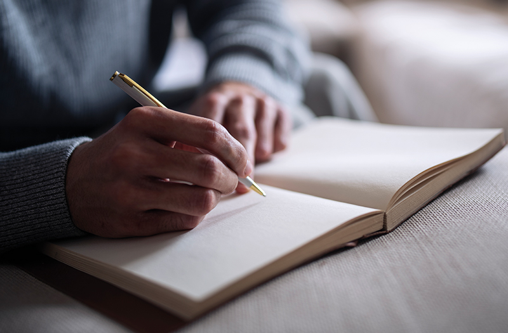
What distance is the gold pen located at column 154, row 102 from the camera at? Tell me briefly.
From the lens, the gold pen located at column 154, row 102 is about 0.273m away.

